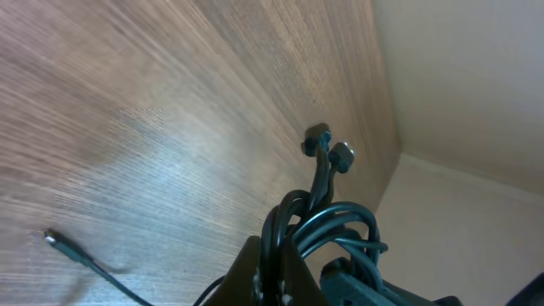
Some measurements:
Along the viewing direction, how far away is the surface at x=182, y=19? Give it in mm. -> 198mm
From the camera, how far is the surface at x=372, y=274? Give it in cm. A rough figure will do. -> 14cm
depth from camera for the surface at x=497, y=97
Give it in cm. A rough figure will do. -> 47cm
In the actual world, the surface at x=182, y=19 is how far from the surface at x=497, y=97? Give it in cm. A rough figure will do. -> 52cm
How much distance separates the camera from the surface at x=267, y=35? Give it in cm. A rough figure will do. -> 27cm
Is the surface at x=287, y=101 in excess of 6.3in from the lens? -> yes
